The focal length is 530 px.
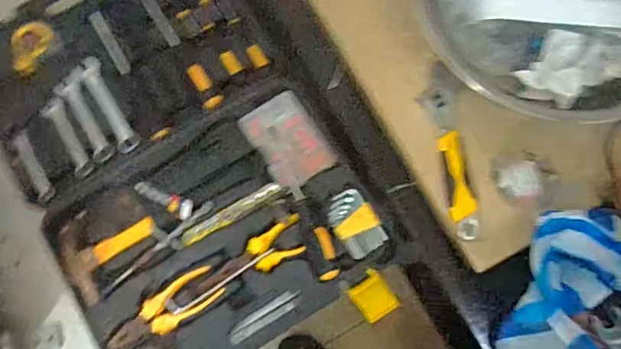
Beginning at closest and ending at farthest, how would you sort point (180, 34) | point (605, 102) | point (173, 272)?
point (605, 102) < point (173, 272) < point (180, 34)

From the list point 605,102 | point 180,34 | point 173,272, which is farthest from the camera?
point 180,34

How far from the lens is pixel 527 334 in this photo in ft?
1.77

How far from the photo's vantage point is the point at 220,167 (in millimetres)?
657

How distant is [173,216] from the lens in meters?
0.63

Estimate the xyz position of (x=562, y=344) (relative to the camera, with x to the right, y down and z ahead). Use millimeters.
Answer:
(243, 164, 511)

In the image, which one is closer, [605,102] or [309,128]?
[605,102]

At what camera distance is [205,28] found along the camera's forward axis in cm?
70.0

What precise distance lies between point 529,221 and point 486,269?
0.07 meters

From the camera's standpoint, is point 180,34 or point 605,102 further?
point 180,34

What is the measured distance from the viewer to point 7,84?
678mm

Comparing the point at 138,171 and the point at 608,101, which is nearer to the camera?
the point at 608,101

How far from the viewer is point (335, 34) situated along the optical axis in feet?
2.10

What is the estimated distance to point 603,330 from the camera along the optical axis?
0.54m

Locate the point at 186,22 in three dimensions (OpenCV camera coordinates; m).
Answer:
(-0.164, -0.201, 0.701)

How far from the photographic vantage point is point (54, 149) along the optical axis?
66.4cm

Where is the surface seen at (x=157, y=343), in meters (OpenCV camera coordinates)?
(-0.175, 0.192, 0.605)

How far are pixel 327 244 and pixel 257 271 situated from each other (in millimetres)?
92

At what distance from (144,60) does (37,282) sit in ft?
1.00

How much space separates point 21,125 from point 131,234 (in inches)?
8.19

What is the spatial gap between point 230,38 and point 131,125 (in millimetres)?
171

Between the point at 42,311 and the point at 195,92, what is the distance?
0.32 meters

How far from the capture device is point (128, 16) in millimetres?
699
